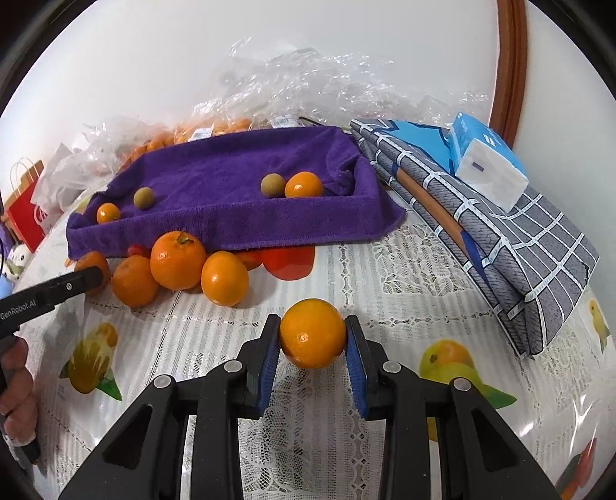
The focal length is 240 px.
the orange fruit at (313,332) physical width ... 3.2 centimetres
shallower of the smooth orange at (225,273) and the orange fruit at (313,332) ... The orange fruit
